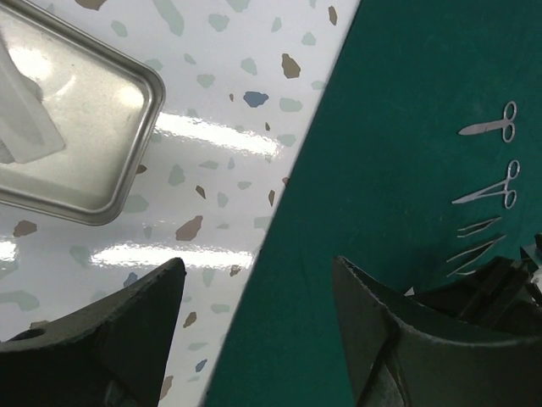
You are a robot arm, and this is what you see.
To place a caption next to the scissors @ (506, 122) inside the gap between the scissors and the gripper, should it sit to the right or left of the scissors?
Left.
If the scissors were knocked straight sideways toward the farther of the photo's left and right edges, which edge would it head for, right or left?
Left.
